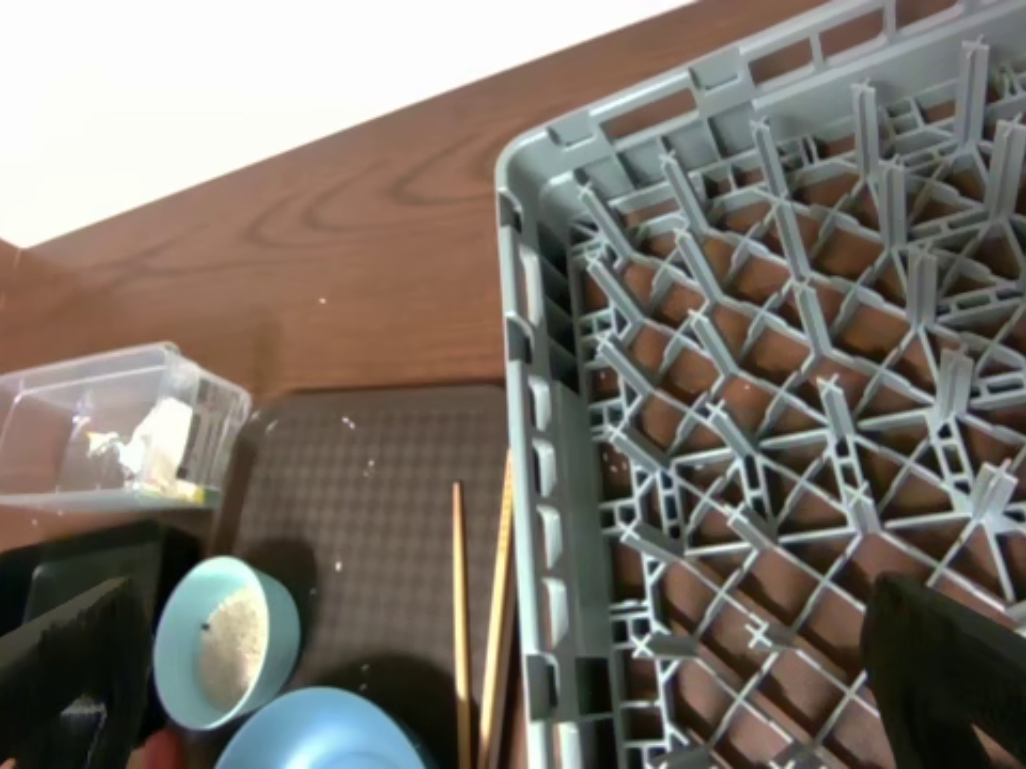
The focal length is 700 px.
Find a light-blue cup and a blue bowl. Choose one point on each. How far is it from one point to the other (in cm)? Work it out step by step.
Light-blue cup: at (221, 575), depth ≈ 53.7 cm
Blue bowl: at (325, 729), depth ≈ 47.1 cm
Offset across the image ≈ 13.1 cm
Depth offset = 53.7 - 47.1 = 6.6 cm
Straight-line distance = sqrt(offset across the image^2 + depth offset^2) = sqrt(13.1^2 + 6.6^2) = 14.7 cm
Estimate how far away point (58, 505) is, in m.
0.647
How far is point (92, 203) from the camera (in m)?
0.912
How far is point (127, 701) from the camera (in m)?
0.087
